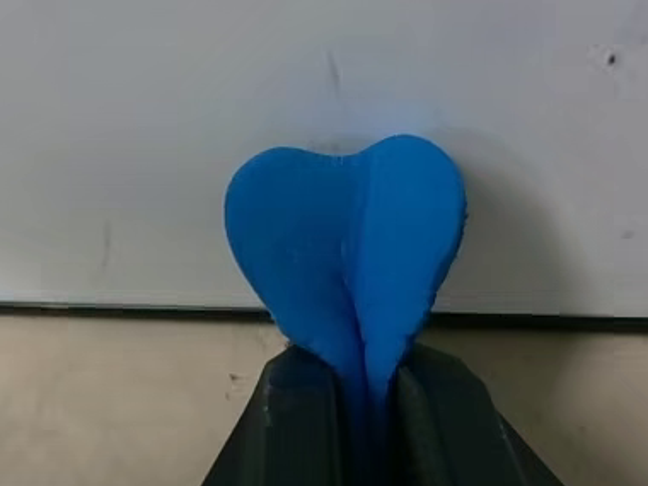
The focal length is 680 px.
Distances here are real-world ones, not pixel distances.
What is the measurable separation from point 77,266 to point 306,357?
63 millimetres

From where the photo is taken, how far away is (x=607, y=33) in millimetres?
92

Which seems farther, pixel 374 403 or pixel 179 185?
pixel 179 185

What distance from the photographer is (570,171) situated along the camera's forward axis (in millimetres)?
107

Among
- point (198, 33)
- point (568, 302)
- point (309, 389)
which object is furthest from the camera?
point (568, 302)

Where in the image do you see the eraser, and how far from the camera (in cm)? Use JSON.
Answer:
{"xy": [350, 248], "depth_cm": 9.3}

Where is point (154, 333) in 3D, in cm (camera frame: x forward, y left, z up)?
(13.3, 3.4, -1.8)

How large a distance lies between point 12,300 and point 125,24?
73 mm

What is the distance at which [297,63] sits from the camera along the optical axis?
0.334 ft

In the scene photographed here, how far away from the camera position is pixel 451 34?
0.096 m

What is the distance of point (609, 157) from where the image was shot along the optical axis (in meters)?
0.104

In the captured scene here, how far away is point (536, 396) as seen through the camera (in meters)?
0.123

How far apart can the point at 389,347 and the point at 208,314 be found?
56 mm

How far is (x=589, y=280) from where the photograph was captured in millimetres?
120

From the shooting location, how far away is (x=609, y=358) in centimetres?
12.5

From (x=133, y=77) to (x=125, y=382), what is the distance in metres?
0.061

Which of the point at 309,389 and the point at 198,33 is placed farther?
the point at 198,33

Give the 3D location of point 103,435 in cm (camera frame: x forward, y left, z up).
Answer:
(12.8, 4.4, -3.8)
